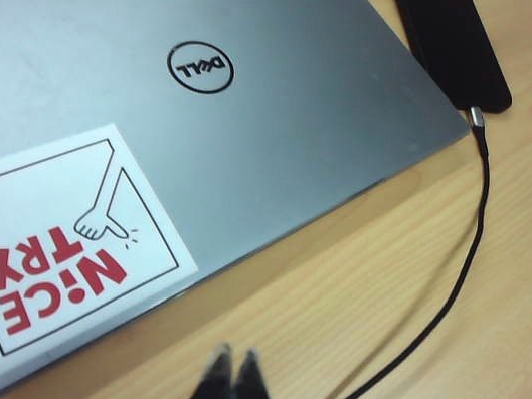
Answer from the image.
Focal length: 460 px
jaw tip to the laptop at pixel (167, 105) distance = 18.9 cm
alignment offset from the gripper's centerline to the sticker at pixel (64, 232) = Left 8.9 cm and down 3.9 cm
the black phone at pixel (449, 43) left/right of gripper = Right
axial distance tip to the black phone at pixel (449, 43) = 33.1 cm
